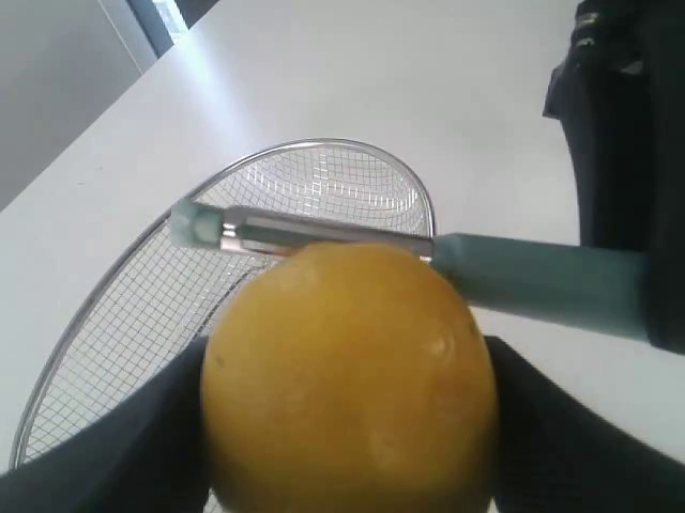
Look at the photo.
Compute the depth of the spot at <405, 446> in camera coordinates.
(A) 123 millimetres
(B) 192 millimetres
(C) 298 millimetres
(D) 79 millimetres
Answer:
(D) 79 millimetres
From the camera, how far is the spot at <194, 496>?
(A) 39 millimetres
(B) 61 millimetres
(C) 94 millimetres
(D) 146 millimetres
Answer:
(C) 94 millimetres
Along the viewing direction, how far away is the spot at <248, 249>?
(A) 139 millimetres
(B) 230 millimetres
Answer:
(A) 139 millimetres
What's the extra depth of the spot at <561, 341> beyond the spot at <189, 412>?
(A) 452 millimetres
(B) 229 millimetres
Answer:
(B) 229 millimetres
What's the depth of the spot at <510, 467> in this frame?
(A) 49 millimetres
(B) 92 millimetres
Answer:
(B) 92 millimetres
